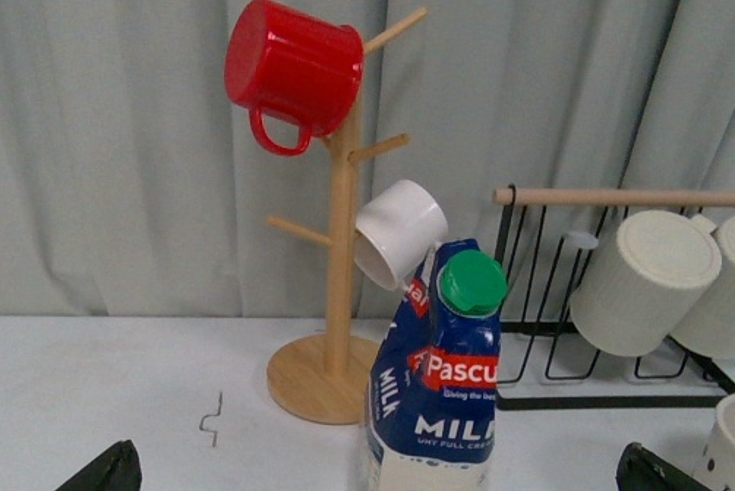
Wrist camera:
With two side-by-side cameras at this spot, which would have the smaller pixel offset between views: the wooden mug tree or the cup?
the wooden mug tree
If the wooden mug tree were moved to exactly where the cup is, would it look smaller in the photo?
no
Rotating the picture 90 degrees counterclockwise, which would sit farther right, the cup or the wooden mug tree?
the wooden mug tree
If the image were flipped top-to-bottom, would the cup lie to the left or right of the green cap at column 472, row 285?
left
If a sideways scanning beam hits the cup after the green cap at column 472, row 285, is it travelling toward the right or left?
left
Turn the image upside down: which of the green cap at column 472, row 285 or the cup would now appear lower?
the cup
